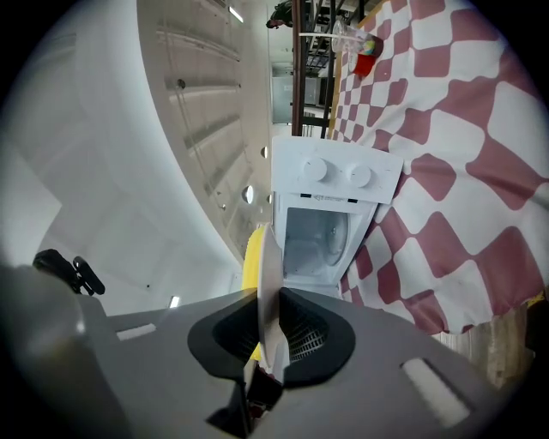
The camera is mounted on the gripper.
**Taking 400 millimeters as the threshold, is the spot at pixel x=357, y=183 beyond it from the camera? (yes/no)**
no

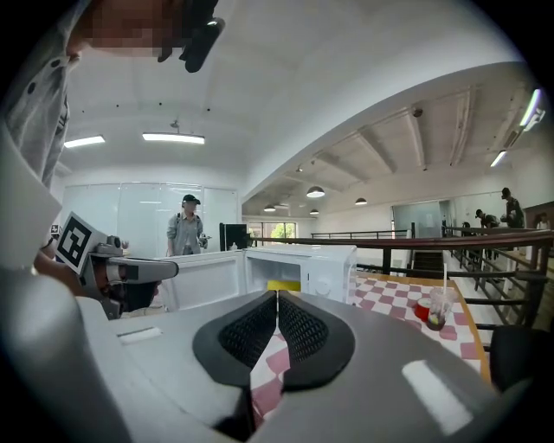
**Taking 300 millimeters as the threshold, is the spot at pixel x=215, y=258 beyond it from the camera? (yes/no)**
yes

